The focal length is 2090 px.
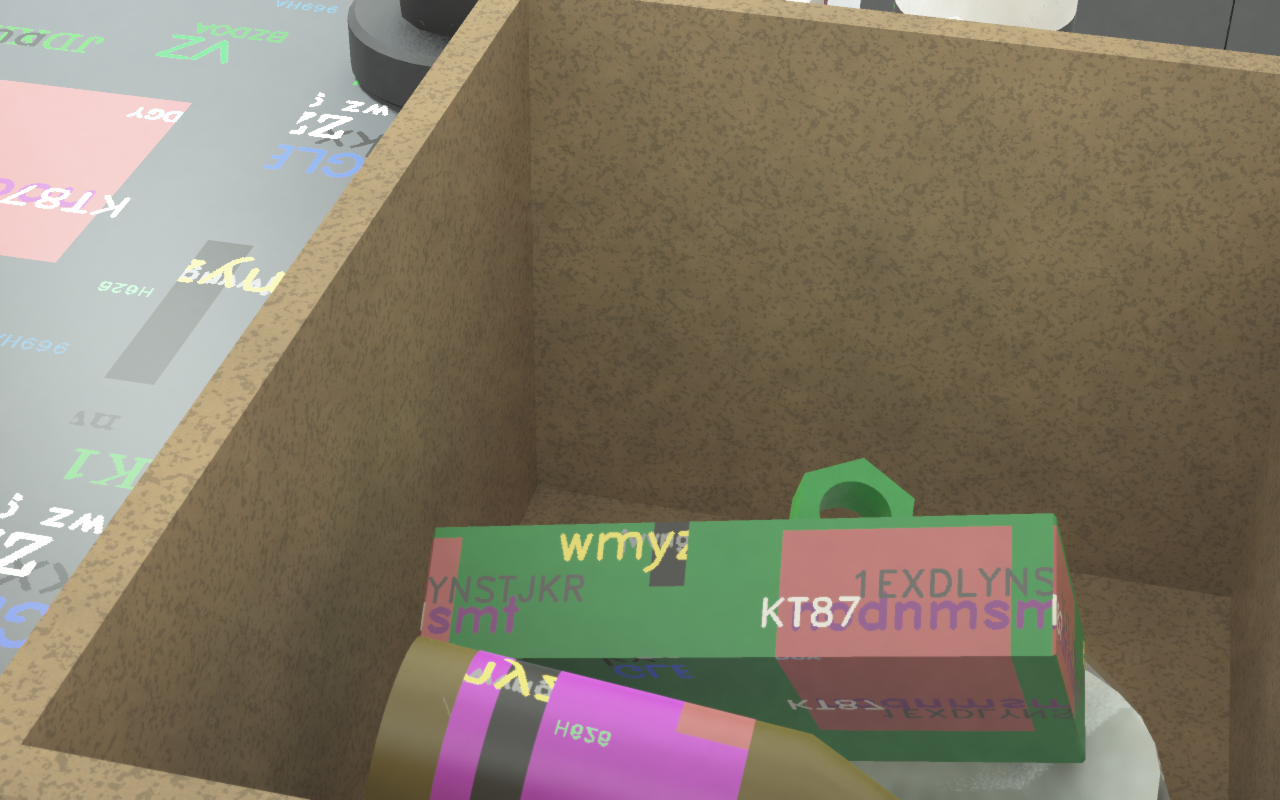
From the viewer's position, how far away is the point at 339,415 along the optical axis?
23.12 inches

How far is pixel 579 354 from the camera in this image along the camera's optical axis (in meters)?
0.801

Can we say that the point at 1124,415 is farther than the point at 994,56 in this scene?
Yes

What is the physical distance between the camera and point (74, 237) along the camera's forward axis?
100.1cm

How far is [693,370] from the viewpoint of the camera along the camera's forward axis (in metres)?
0.793

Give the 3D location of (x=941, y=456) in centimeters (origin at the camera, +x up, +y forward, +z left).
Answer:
(-2.1, 78.9, -11.4)

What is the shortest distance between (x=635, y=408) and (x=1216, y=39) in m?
1.592

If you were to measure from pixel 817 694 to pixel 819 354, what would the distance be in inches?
9.56

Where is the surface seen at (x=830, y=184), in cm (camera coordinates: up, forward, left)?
(7.6, 73.3, -6.7)

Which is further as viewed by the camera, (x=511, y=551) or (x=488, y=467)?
(x=488, y=467)

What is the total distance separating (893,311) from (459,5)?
42.2 cm

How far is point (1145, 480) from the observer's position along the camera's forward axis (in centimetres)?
77.3

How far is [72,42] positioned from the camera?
1171 mm

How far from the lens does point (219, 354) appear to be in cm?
92.3

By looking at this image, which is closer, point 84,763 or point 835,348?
point 84,763

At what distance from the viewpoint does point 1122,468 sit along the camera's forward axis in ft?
2.535

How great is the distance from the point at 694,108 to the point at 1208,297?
190 mm
